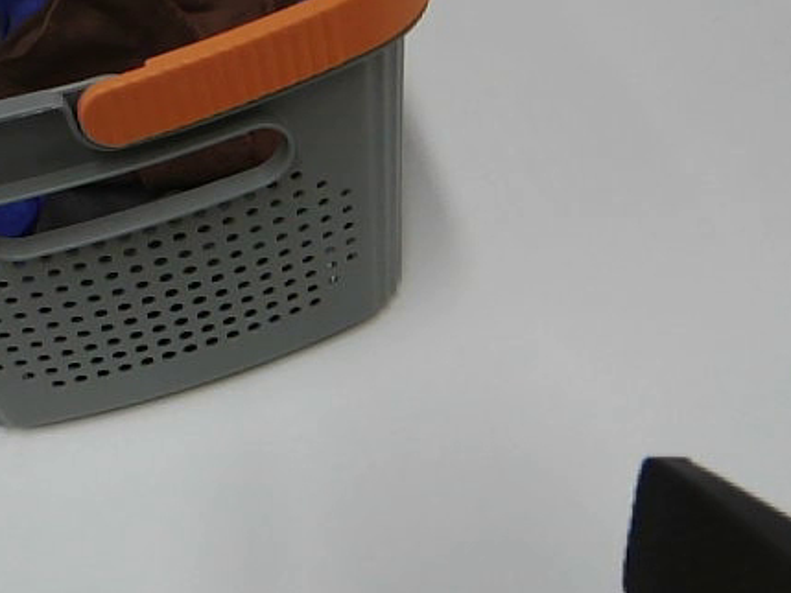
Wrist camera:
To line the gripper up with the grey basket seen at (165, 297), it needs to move 4 centimeters left.
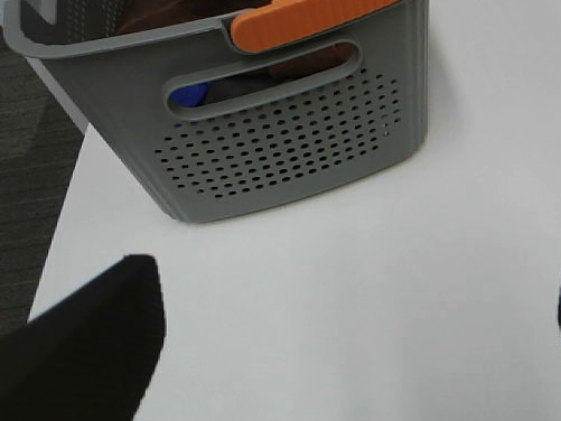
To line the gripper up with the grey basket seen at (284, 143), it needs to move 5 centimeters left.
